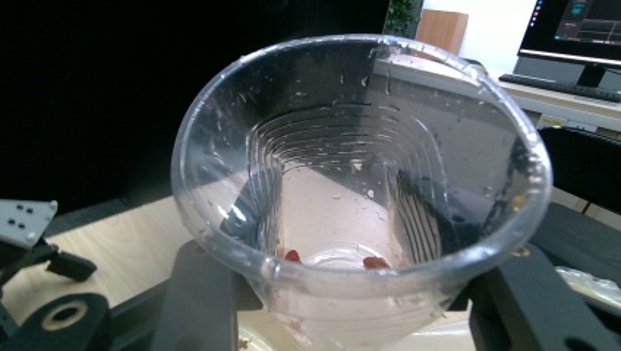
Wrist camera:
Is the point at (607, 261) nearer the camera than the point at (117, 225) is?
[1] No
[2] Yes
[1] No
what depth is the point at (123, 296) at
[1] 23 cm
[2] 53 cm
[3] 35 cm
[3] 35 cm
Quick one: the point at (585, 104) nearer the lens than the point at (53, 193)?
[1] No
[2] Yes
[1] No
Say which is nearer to the lens: the point at (128, 126) or the point at (94, 263).
[1] the point at (94, 263)
[2] the point at (128, 126)
[1] the point at (94, 263)
